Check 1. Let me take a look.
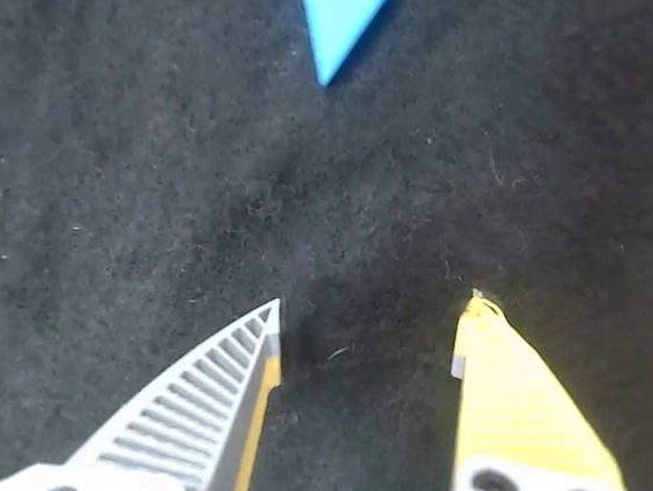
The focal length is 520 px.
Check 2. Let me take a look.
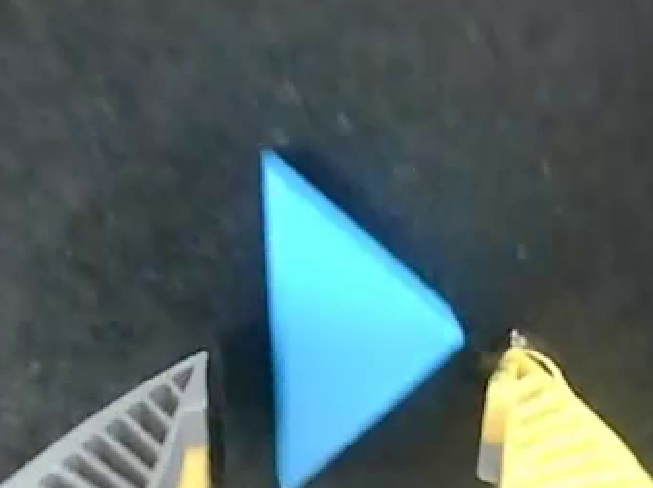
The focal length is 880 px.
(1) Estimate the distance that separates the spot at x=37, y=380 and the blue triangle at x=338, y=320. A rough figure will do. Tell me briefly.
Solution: Approximately 2 inches.
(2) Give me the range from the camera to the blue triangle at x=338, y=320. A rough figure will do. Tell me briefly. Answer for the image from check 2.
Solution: Depth: 4 inches.
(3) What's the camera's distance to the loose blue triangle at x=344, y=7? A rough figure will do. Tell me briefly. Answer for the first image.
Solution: Looks like 5 inches.
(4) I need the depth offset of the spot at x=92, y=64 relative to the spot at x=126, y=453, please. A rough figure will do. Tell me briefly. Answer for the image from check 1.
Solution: The spot at x=92, y=64 sits 2 inches further back.
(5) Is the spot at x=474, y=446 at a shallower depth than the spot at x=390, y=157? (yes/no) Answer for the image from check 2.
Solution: no
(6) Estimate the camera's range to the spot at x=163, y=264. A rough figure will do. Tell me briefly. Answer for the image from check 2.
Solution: I'd estimate 5 inches.
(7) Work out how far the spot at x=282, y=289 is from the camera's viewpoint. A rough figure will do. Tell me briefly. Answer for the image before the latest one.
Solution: The spot at x=282, y=289 sits about 5 inches away.
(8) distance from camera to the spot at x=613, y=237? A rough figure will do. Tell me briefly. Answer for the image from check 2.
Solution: About 5 inches from the camera.
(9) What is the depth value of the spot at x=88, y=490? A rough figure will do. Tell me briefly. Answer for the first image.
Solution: Depth: 3 inches.
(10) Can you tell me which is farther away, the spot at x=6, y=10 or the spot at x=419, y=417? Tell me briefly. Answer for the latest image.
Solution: The spot at x=419, y=417, by depth.
